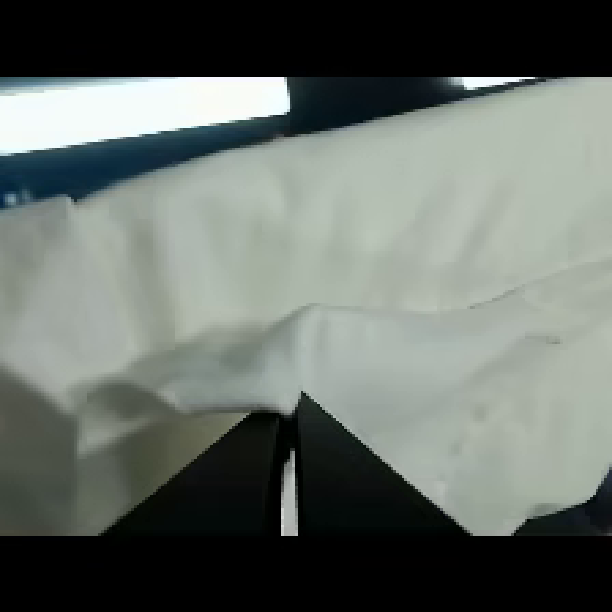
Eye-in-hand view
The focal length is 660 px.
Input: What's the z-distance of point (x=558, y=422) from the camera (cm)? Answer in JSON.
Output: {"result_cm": 32.2}
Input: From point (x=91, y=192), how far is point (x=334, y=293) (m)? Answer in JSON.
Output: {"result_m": 0.097}
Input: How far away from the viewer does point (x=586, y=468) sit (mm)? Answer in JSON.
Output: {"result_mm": 339}
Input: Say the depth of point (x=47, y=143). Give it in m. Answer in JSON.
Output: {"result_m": 0.202}
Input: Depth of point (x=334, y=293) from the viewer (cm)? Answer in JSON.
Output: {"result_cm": 25.3}
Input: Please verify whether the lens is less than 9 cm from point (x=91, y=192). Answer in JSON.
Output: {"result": false}
